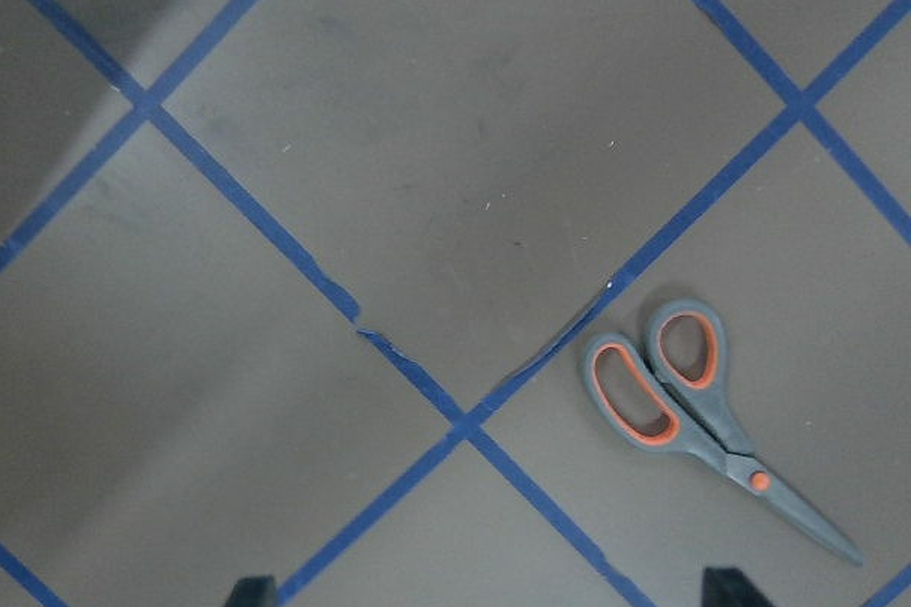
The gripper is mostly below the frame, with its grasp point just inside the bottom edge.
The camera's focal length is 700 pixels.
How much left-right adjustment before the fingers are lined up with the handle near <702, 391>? The left-right offset of the handle near <702, 391> with respect to the end effector is 5.1 inches right.
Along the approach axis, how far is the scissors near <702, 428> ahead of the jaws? The approach depth from the fingertips to the scissors near <702, 428> is about 8.8 inches.
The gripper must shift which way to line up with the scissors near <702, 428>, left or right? Horizontally, the scissors near <702, 428> are offset from the gripper to the right.
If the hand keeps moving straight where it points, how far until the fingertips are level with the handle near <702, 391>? The fingertips would draw level with the handle near <702, 391> after a forward move of 8.5 inches.
